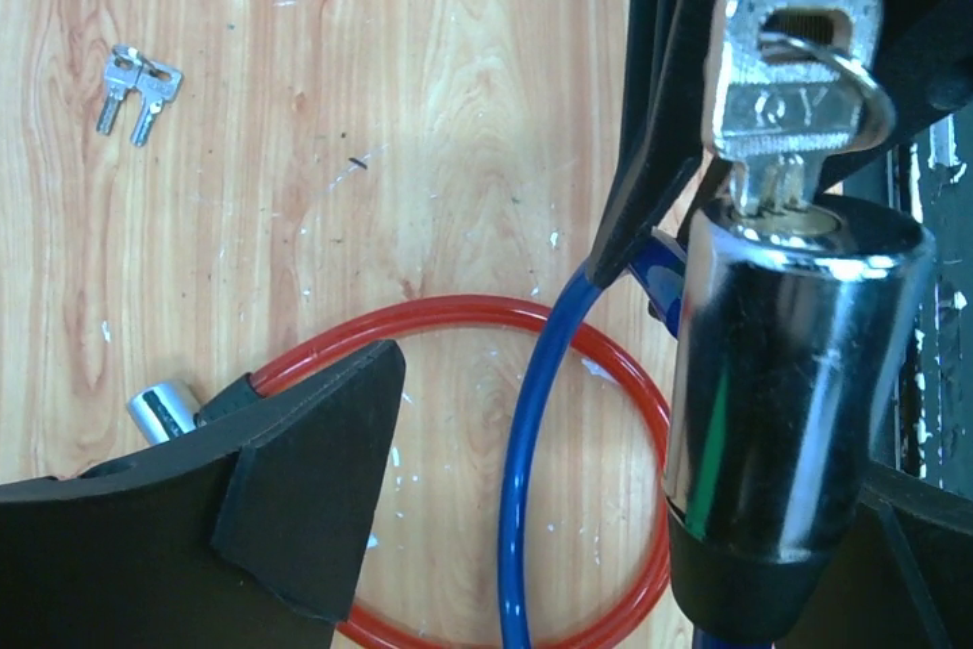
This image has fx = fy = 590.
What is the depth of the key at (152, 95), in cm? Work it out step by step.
Real size ≈ 3.9 cm
Endpoints: (131, 139), (167, 66)
Size in pixels = sqrt((167 - 131)^2 + (139 - 66)^2) = 81 px
Depth = focal length * real size / size in pixels = 590 * 3.9 / 81 = 28.4 cm
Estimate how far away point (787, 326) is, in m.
0.058
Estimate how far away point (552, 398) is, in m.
0.270
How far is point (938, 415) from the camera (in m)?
0.268
